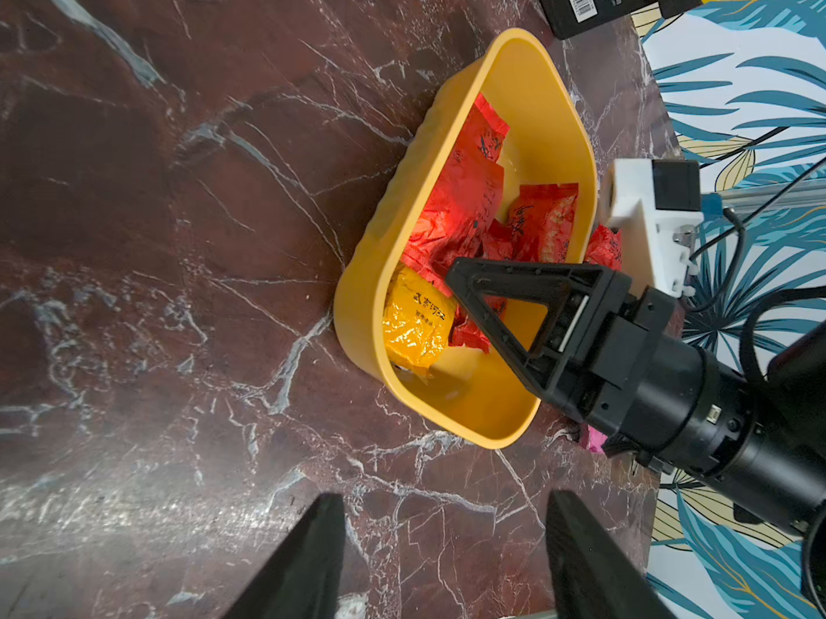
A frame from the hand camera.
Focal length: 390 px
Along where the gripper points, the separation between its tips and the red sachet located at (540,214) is 25.1cm.
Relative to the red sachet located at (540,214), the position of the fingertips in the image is lower.
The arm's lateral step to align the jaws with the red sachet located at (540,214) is 8.0cm to the right.
